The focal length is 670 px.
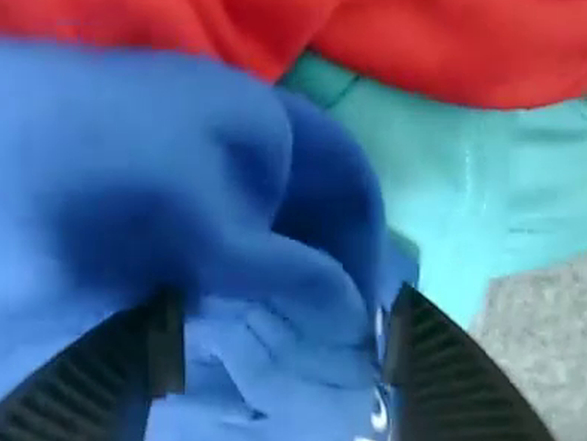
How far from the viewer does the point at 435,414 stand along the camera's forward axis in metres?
0.10

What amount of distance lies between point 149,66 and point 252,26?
0.03m

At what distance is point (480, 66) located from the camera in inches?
5.36

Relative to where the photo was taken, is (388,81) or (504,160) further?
(504,160)

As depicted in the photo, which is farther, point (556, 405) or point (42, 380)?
point (556, 405)

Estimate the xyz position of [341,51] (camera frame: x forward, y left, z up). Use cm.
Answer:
(12.7, -0.9, 3.2)

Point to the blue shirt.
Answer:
(15, 221)

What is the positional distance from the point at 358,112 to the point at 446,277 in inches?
2.52

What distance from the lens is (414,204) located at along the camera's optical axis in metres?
0.16

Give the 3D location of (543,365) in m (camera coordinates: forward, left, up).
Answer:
(0.224, -0.078, -0.045)

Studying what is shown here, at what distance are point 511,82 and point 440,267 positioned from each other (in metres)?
0.06

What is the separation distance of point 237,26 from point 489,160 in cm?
8.1

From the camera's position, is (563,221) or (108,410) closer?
(108,410)

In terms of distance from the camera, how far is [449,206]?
166 mm

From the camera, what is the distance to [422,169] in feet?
0.52

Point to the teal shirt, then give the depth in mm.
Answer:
(493,194), 173 mm

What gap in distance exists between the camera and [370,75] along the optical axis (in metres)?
0.13

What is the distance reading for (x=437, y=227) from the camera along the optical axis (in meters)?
0.17

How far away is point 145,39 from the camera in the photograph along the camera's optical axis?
0.10m
